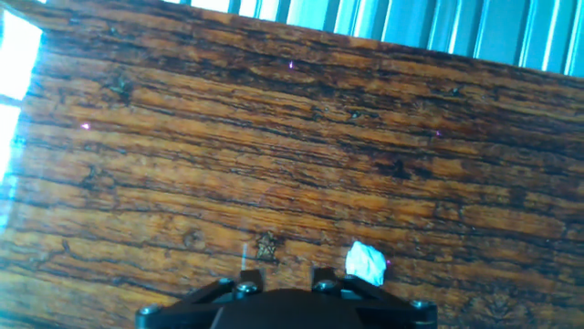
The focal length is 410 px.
- depth of the surface at (541, 171): 0.341 meters.
- depth of the surface at (110, 207): 0.337 meters.
- depth of the surface at (130, 252): 0.336 meters.
- depth of the surface at (12, 13): 0.339 meters.
- depth of the surface at (261, 220): 0.337 meters.
- depth of the surface at (528, 65): 0.343 meters.
